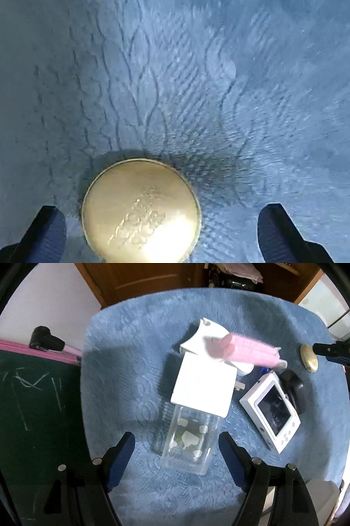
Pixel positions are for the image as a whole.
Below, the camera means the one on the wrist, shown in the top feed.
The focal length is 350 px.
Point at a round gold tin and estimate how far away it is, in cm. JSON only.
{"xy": [141, 218], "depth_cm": 14.4}
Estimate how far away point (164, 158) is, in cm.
16.4
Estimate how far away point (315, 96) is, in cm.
16.0
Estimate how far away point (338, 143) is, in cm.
15.5
